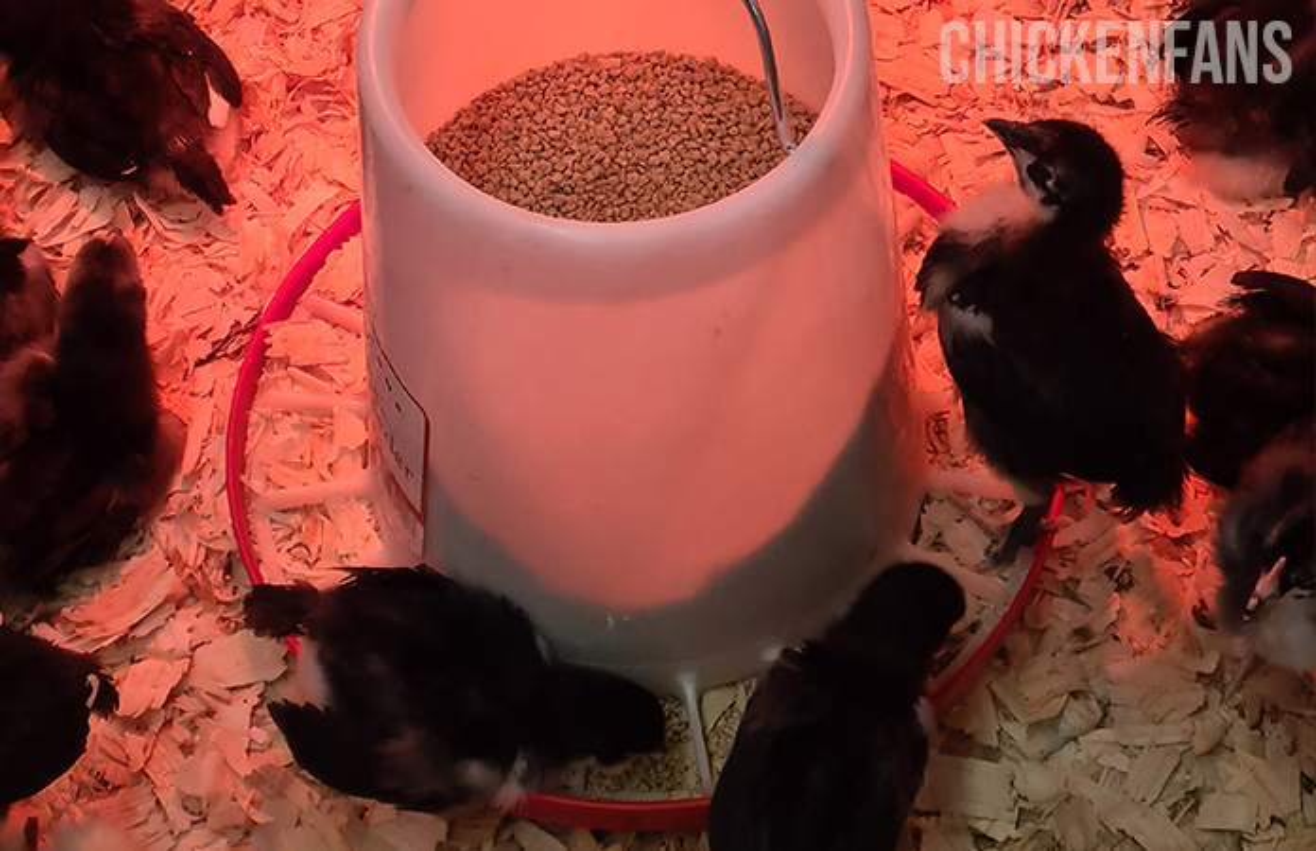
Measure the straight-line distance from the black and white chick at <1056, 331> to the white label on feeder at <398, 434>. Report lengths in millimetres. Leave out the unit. 260
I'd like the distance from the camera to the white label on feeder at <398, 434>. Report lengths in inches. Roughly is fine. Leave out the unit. 32
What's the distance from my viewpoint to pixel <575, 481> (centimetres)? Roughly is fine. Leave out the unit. 75
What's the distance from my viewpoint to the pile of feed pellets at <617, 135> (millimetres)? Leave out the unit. 834
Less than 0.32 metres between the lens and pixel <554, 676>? No.
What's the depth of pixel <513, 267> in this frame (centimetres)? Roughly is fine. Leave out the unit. 71
